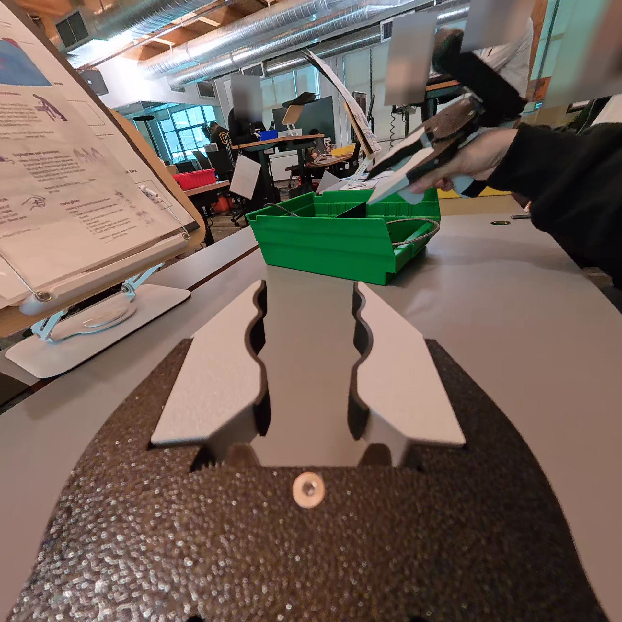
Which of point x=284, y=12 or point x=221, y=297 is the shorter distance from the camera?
point x=221, y=297
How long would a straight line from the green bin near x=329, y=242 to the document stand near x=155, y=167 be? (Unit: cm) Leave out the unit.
30.6
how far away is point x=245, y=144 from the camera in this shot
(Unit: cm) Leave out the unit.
306.0
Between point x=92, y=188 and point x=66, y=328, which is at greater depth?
point x=66, y=328
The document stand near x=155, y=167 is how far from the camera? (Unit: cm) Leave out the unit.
42.1
